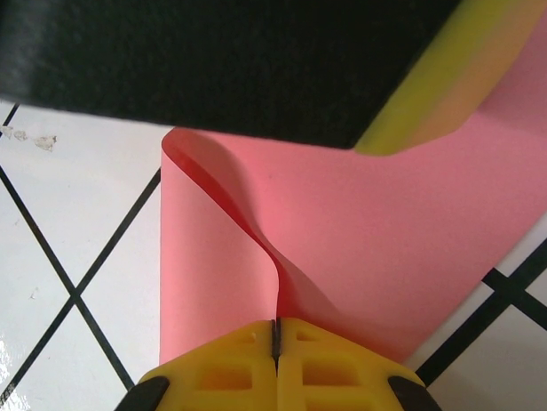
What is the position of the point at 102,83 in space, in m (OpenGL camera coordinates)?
(-0.015, 0.011, -0.031)

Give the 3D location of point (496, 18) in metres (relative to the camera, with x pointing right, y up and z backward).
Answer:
(0.023, 0.019, -0.036)

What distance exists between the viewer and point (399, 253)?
0.088m

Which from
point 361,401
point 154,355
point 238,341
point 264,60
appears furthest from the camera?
point 154,355

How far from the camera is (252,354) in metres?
0.071

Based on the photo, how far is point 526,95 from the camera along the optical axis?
8.1 cm

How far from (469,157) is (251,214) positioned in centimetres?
6.0

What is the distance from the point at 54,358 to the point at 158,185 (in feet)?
0.265

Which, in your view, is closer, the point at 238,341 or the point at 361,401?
the point at 361,401

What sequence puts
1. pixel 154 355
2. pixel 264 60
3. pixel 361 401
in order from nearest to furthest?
pixel 264 60, pixel 361 401, pixel 154 355

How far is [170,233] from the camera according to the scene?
0.383ft

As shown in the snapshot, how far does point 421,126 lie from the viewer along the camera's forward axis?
0.139 ft

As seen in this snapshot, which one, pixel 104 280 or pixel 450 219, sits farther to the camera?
pixel 104 280

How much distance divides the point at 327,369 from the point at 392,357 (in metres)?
0.023

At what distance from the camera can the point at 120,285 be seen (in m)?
0.124

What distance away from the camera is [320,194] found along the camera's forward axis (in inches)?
3.89

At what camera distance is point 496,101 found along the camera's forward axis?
83 millimetres

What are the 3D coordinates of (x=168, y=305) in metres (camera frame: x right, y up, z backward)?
(-0.034, -0.033, -0.113)

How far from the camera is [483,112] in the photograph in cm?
8.4

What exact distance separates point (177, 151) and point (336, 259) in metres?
0.064

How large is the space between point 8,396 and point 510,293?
18.3 cm

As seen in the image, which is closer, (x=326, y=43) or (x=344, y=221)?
(x=326, y=43)

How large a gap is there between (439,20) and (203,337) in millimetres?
101
